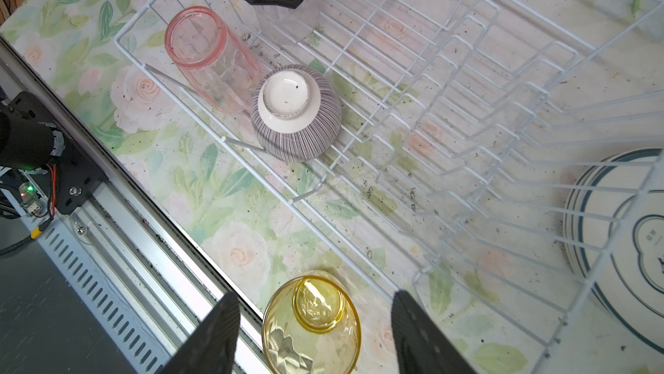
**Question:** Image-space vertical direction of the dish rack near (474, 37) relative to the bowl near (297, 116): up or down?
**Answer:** up

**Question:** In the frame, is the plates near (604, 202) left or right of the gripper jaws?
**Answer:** right

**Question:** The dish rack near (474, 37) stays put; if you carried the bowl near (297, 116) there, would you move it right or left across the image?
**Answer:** right

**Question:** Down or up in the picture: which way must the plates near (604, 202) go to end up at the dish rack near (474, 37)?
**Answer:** up

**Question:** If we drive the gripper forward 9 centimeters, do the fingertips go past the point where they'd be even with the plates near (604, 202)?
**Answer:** No.

